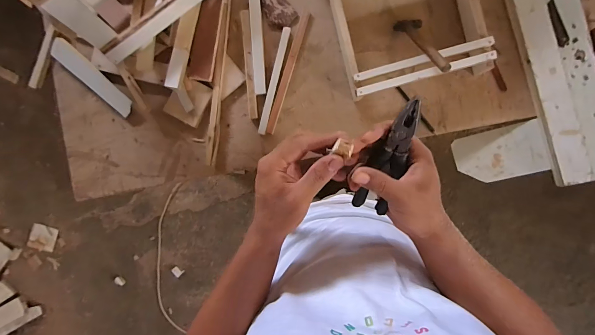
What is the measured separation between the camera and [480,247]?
1.39 m

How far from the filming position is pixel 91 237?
5.462 ft

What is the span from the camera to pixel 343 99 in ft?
2.27

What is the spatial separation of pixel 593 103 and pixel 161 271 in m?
1.73

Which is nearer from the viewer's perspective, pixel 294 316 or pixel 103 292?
pixel 294 316

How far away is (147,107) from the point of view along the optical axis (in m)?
0.70

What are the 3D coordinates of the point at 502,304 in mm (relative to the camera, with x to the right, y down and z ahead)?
(235, 157, 341)

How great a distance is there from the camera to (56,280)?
1.66m

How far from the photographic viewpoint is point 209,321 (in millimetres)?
384

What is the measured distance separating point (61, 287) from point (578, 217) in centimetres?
262.3

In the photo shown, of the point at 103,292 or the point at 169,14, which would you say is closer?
the point at 169,14

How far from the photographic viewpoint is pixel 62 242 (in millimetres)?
1596

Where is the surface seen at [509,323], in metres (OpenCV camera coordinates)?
(0.246, 0.181, 0.344)

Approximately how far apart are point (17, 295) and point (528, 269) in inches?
101.99

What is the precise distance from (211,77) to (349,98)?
32.4cm

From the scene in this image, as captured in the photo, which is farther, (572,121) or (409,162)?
(572,121)

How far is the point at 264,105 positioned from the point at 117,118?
0.36m

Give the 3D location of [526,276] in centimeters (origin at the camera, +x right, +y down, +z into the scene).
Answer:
(102.5, 48.9, 133.2)

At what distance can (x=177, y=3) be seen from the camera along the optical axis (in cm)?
64.3

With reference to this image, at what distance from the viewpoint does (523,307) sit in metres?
0.35

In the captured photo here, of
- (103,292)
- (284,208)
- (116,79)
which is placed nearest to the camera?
(284,208)

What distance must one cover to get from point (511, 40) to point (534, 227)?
100.8cm

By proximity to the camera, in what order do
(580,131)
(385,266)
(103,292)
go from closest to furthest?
(385,266), (580,131), (103,292)
